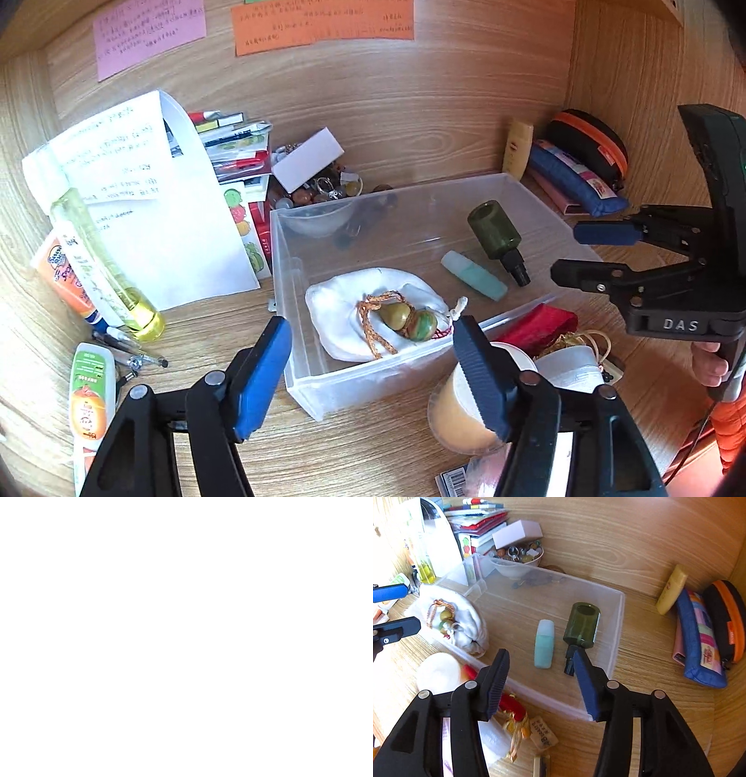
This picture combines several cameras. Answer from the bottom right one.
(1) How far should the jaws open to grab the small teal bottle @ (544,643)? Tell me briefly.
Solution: It's about 25 mm across.
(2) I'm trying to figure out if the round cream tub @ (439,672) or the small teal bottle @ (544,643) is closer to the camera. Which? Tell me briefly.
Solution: The round cream tub is closer.
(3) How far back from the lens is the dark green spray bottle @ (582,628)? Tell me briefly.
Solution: Somewhere near 202 mm.
